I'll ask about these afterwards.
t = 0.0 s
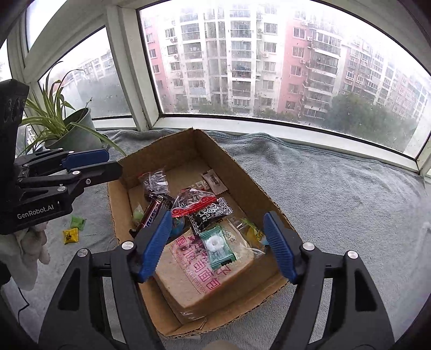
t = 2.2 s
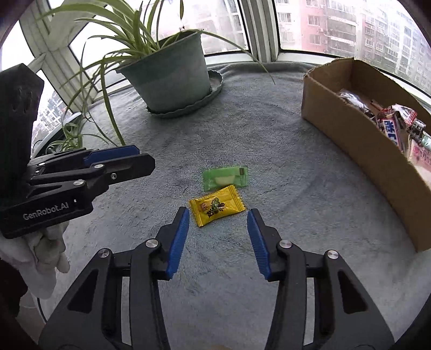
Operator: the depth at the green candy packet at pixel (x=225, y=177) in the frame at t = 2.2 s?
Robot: 0.169 m
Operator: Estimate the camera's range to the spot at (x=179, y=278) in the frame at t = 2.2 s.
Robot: 0.126 m
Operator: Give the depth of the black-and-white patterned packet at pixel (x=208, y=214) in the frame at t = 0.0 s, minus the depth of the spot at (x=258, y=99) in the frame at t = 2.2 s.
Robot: -0.052 m
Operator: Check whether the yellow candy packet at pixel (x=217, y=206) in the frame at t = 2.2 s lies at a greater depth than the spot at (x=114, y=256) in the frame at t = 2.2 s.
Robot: Yes
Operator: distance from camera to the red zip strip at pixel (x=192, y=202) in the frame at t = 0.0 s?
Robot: 0.190 m
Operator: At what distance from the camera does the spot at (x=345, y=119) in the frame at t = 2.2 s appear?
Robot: 0.121 m
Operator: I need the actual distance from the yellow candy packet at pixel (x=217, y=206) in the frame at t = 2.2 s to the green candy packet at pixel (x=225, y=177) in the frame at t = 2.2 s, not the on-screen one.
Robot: 0.033 m
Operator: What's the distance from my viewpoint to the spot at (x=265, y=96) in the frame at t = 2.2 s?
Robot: 0.234 m
